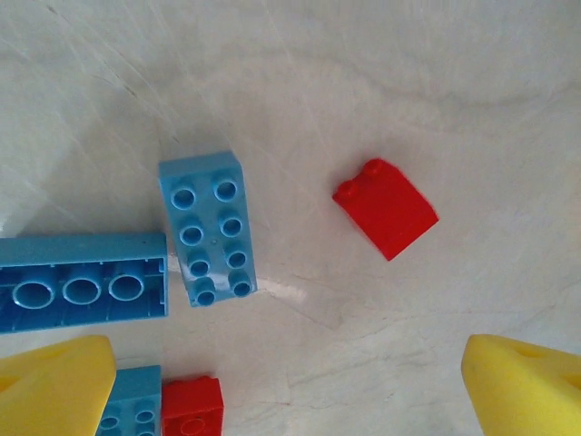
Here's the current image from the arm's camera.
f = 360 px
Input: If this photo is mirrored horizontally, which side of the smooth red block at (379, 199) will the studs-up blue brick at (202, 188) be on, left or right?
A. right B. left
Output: A.
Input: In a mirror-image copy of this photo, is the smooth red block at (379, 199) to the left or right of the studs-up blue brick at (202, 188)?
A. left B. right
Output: A.
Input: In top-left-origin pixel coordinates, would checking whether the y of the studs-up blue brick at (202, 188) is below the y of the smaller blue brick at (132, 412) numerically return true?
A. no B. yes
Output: B.
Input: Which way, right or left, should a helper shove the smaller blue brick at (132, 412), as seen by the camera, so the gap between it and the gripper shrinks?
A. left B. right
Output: B.
